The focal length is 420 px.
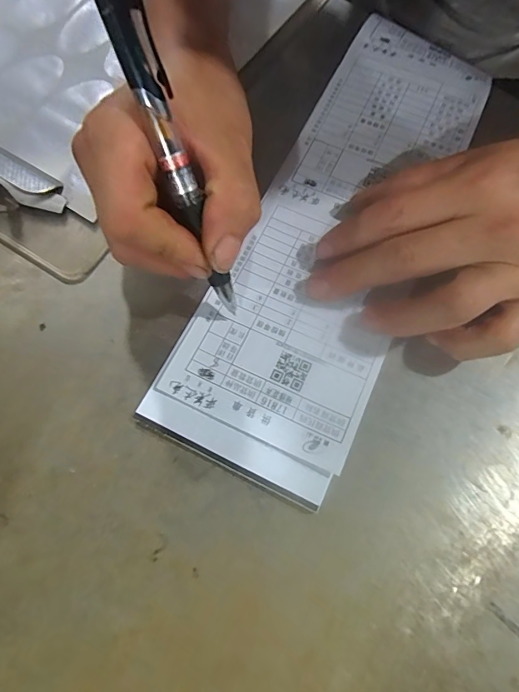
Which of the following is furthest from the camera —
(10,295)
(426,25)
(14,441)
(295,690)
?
(426,25)

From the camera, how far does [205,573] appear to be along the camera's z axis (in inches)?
6.97

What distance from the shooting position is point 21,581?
0.177 m

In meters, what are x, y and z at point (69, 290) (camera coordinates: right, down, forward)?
(-0.101, -0.030, 0.221)

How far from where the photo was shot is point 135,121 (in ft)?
0.523

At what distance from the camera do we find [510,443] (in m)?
0.193

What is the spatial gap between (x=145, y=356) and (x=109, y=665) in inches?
5.07

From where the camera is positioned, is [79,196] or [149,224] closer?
[149,224]

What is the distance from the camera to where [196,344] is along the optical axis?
208 mm

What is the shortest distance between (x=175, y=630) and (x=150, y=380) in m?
0.106

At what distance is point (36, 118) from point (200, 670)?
12.17 inches

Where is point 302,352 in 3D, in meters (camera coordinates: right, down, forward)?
(0.021, 0.003, 0.207)

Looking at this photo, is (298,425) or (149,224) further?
(298,425)

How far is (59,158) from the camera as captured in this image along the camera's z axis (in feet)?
0.801

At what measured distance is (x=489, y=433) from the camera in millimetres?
195

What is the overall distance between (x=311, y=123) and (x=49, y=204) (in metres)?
0.162

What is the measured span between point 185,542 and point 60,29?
33.7cm

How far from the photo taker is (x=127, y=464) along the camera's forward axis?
19.1 cm

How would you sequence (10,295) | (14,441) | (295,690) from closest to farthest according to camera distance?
(295,690), (14,441), (10,295)

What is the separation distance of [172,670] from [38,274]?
0.194 meters

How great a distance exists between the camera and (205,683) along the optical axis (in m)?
0.165

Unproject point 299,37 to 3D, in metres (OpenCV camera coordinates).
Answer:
(0.027, -0.211, 0.283)

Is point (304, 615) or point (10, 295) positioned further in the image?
point (10, 295)
